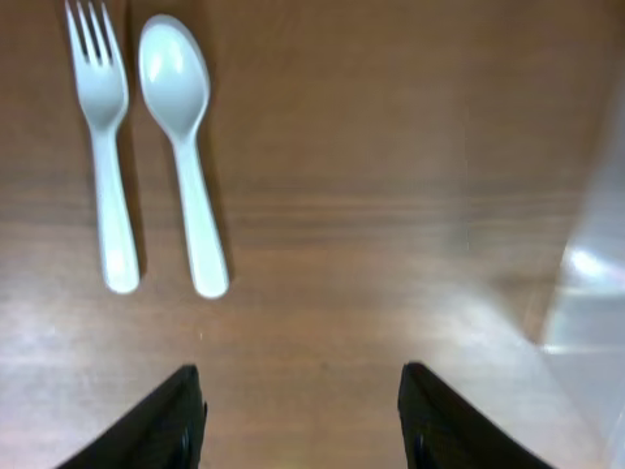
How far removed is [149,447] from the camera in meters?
0.063

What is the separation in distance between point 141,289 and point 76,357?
0.079 m

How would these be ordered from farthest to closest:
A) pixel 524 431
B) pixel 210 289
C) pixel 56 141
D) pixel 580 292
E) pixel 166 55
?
pixel 524 431 → pixel 580 292 → pixel 210 289 → pixel 56 141 → pixel 166 55

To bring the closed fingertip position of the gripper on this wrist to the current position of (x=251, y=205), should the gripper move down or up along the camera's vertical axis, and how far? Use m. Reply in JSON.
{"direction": "up", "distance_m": 0.052}

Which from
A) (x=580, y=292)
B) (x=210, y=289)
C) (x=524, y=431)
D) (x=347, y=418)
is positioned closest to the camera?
(x=210, y=289)

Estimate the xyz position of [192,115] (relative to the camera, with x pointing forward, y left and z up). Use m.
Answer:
(0.224, 0.064, 0.063)

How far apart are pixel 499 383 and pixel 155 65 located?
0.329m

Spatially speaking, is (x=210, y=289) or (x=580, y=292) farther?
(x=580, y=292)

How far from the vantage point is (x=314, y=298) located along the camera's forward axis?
287 mm

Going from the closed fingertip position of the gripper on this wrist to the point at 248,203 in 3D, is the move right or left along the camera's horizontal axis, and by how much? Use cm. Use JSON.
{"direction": "left", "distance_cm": 3.6}

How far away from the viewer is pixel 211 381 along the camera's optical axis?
313 millimetres

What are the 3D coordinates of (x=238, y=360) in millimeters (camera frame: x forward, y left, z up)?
(306, 54, -91)

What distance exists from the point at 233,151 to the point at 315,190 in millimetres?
53

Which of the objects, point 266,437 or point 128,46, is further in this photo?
point 266,437

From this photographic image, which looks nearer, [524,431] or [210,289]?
[210,289]

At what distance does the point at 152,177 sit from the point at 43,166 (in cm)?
6.1

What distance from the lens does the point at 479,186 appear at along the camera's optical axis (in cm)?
26.0

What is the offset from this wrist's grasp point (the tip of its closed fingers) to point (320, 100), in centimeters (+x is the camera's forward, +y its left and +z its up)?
(13.6, -0.7, 10.7)

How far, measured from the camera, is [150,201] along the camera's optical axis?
0.818ft

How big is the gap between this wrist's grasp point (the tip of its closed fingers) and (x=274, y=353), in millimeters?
219

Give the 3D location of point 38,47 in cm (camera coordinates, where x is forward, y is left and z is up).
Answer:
(21.0, 13.9, 9.4)

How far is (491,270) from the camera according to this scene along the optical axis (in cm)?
28.7

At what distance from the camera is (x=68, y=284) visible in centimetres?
27.0

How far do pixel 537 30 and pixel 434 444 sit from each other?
0.229 metres

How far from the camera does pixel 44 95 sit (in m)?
0.220

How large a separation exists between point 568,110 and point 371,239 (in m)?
0.135

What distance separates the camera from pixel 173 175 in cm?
24.3
